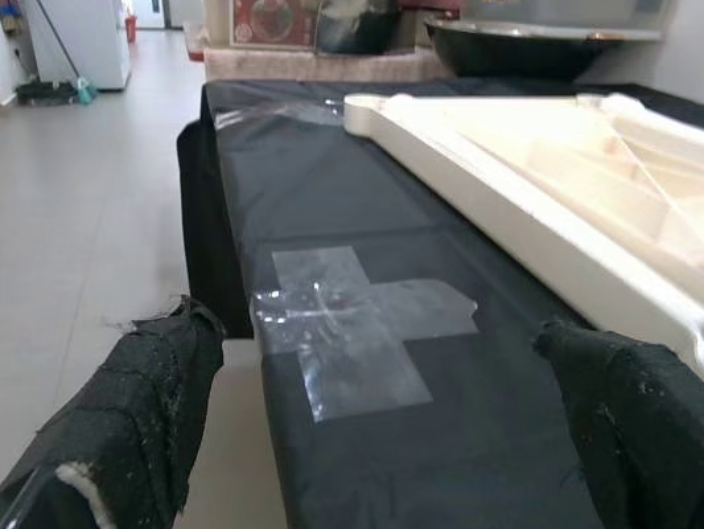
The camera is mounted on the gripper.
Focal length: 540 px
- Camera-to-point (630, 411) range? I need it in centimeters. Format: JSON
- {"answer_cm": 7.6}
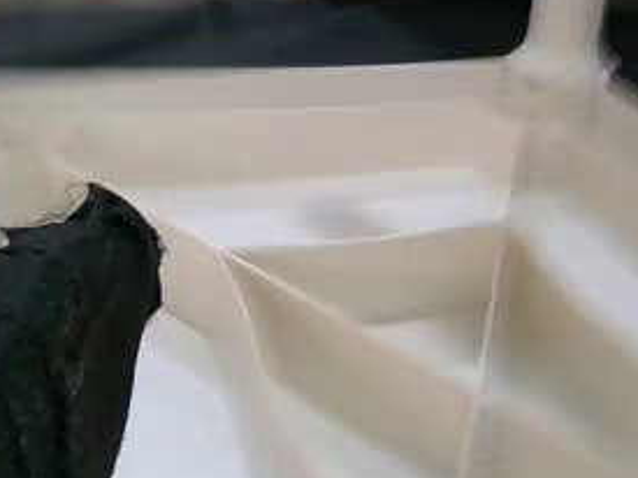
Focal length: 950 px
- Camera-to-point (66, 474) range? I need it in centimeters. Format: JSON
- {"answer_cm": 8.3}
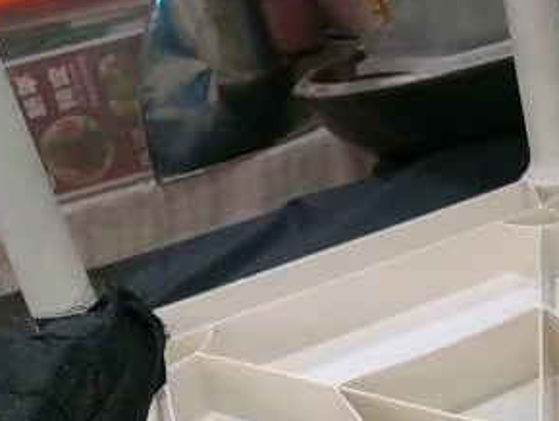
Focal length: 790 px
- Camera-to-point (253, 186) range? I need it in centimeters. Format: JSON
- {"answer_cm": 104.9}
